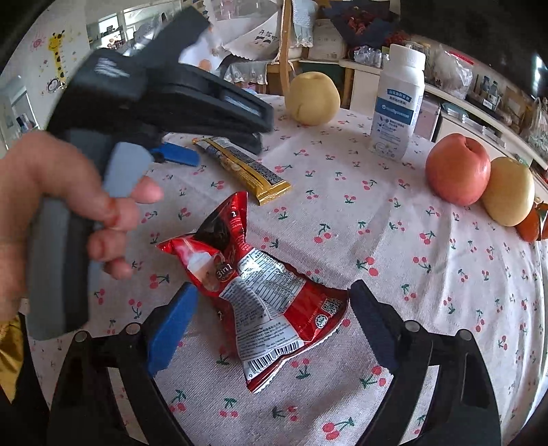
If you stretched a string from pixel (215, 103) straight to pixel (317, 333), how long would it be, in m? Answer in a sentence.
distance from pixel (215, 103) to pixel (317, 333) is roughly 0.125 meters

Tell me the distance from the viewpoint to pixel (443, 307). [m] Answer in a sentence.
The camera is separated from pixel (443, 307) by 0.104 meters.

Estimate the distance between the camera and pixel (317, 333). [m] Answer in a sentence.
The scene depth at pixel (317, 333) is 0.099 meters.

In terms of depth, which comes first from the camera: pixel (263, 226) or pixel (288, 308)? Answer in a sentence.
Of pixel (263, 226) and pixel (288, 308), the lower depth value goes to pixel (288, 308).

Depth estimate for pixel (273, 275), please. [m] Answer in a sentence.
Looking through the camera, pixel (273, 275) is about 0.114 meters away.

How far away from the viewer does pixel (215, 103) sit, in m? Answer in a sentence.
The distance between the lens and pixel (215, 103) is 0.083 meters.

